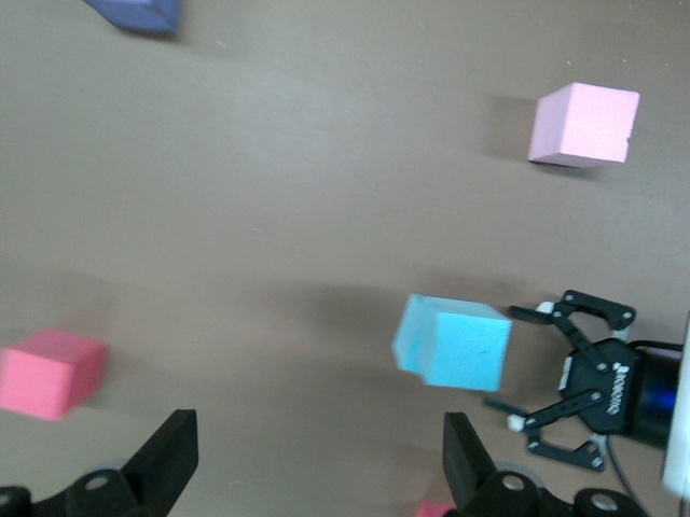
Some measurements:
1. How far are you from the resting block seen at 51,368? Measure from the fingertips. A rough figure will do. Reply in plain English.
It's 341mm.
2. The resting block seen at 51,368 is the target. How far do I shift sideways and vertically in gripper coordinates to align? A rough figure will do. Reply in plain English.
Move the gripper 263mm to the left and 54mm down.
